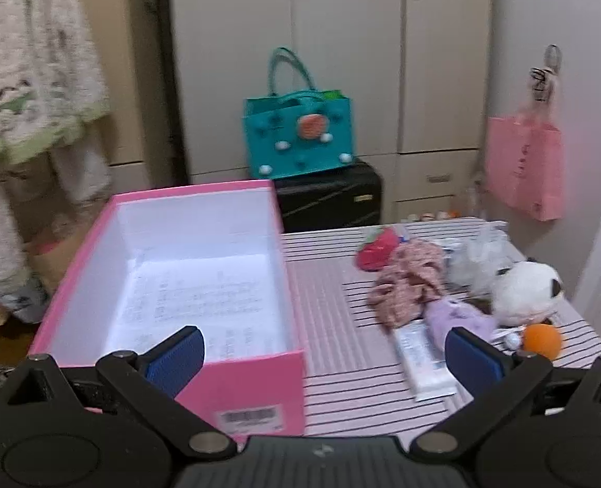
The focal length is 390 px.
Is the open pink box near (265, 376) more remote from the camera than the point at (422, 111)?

No

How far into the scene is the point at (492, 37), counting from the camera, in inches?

The point at (492, 37) sits about 44.7 inches away.

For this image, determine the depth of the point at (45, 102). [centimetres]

It's 79.0 centimetres away.

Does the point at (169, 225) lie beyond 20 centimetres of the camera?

Yes

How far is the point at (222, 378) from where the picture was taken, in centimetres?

About 23.9 centimetres from the camera.

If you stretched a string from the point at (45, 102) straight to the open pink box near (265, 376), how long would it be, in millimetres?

About 947 millimetres apart.

